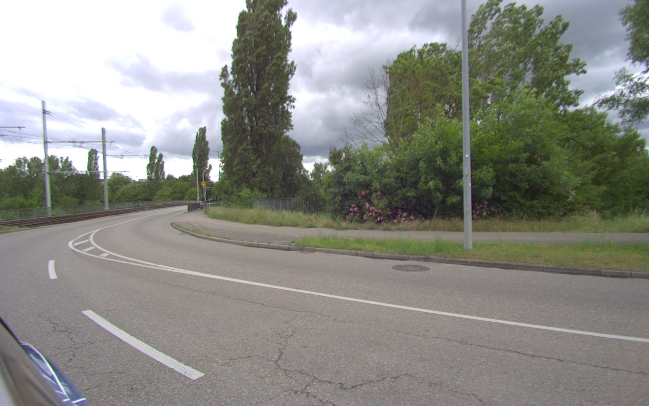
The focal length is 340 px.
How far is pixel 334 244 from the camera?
428 inches

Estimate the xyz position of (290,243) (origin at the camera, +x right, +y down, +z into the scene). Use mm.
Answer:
(-964, 1372, 11428)

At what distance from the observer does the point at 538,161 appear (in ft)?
48.6

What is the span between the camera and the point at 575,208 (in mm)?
17617

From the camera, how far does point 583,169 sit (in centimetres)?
1812

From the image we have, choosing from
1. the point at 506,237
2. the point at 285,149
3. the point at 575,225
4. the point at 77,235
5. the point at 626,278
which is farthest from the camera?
the point at 285,149

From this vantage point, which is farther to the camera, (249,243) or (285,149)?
(285,149)

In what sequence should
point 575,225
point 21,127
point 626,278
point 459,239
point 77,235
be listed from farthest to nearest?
1. point 21,127
2. point 77,235
3. point 575,225
4. point 459,239
5. point 626,278

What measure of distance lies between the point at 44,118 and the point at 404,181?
4224 cm

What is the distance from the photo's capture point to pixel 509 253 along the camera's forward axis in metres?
8.37

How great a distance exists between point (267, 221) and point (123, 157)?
41321mm

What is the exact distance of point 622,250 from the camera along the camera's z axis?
27.1 ft

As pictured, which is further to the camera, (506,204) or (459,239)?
(506,204)

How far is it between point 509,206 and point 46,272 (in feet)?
54.0

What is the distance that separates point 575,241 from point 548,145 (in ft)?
22.1

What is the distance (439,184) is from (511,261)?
6.95 meters

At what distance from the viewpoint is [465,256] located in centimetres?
850

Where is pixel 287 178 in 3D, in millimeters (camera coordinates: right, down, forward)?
(-3650, -2646, 38923)

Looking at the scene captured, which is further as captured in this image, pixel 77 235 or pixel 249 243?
pixel 77 235

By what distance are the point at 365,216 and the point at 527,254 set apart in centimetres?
889

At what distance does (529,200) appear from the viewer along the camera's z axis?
48.4 ft

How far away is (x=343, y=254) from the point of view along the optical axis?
9.83m

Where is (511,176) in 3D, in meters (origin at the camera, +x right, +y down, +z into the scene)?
(8.57, -1.11, 15.01)
